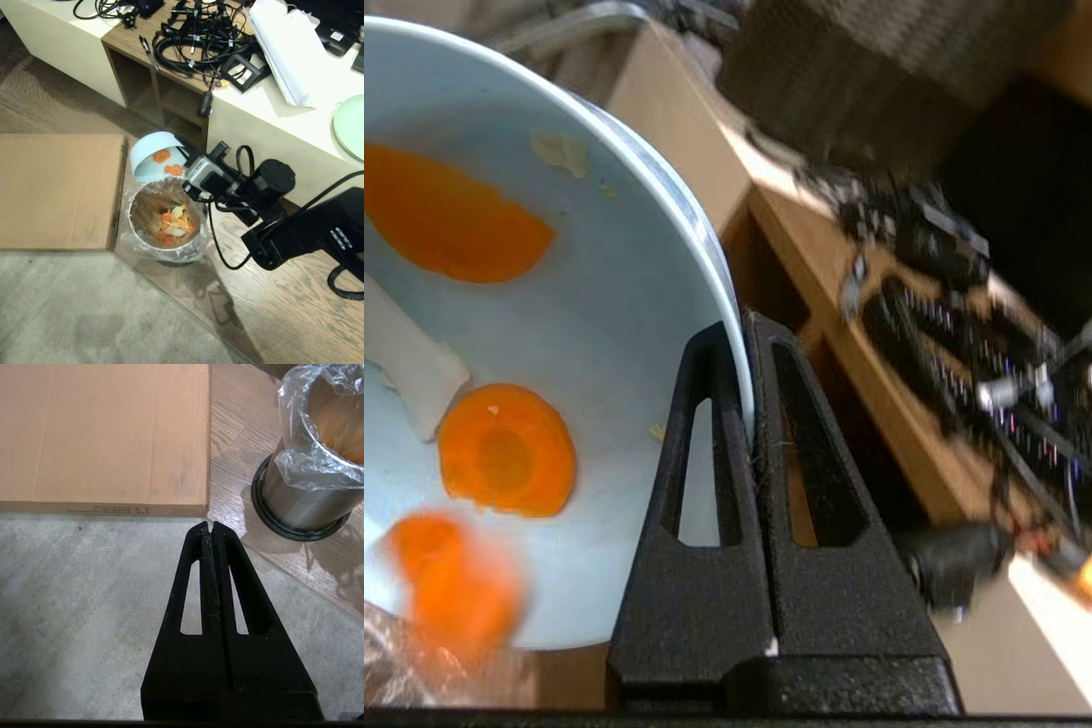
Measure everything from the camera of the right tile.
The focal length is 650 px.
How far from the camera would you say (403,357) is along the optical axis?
0.495 ft

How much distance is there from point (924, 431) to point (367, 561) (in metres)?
0.26

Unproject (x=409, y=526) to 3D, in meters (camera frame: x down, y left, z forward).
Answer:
(0.038, 0.074, 0.147)

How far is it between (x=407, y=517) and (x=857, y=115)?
642mm

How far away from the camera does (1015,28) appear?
649 millimetres

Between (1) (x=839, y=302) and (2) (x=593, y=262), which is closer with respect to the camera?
(2) (x=593, y=262)

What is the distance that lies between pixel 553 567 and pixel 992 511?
0.761 feet

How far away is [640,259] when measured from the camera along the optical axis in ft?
0.45

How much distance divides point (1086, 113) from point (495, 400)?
2.959ft

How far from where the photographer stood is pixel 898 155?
0.72 m

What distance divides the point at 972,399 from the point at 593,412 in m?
0.24

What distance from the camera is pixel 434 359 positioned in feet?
0.49

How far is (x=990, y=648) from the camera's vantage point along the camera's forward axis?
0.921 feet

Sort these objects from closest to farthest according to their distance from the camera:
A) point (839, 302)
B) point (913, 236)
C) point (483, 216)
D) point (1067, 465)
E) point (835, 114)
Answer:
point (483, 216) → point (1067, 465) → point (839, 302) → point (913, 236) → point (835, 114)

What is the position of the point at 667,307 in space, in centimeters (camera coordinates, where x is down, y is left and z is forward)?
(-1.2, 1.3, 13.9)

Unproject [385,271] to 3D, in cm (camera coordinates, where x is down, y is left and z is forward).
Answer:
(-2.1, 7.9, 14.6)

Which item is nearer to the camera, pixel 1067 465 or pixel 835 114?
pixel 1067 465

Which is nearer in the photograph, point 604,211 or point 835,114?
point 604,211

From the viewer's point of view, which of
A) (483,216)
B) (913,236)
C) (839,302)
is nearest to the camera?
(483,216)

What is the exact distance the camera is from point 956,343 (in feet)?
1.42

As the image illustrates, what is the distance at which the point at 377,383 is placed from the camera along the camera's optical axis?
6.00 inches

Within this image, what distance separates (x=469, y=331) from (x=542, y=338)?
1.8 centimetres

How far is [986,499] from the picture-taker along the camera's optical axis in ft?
1.04
